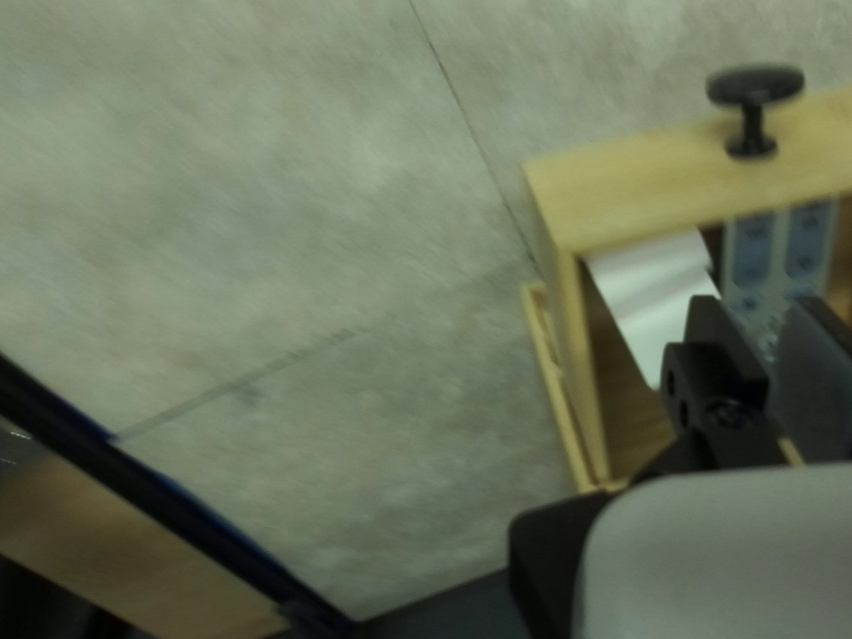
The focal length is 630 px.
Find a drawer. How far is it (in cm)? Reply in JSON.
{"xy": [752, 177], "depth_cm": 20.8}
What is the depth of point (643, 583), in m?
0.069
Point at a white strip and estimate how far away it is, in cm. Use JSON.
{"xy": [657, 295], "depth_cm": 23.7}
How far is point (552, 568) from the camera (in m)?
0.095
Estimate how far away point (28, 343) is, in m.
0.369
